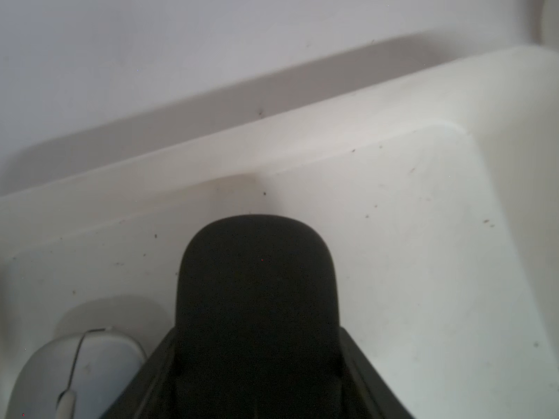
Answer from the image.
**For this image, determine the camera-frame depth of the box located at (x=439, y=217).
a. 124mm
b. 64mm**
a

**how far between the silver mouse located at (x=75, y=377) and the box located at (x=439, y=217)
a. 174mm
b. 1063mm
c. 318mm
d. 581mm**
a

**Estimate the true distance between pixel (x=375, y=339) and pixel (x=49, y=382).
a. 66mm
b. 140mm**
b

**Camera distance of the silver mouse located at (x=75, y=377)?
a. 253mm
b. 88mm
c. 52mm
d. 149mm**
b

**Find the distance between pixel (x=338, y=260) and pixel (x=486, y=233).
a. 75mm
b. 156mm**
a

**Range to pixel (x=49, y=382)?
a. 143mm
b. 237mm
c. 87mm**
c

